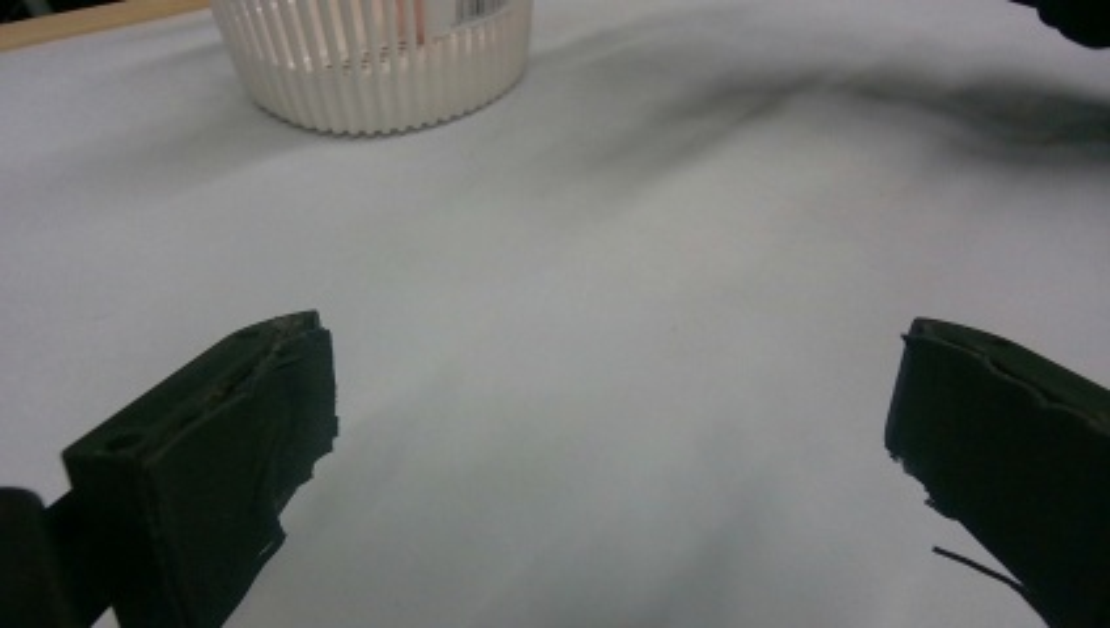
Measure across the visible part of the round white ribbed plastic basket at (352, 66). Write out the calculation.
Physical size ≈ 13.2 cm
Opposite edges: (236, 66), (522, 66)
Size in the image = 522 - 236 = 286 px
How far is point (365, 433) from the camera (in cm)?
16.1
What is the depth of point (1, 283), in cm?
18.8
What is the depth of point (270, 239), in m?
0.212
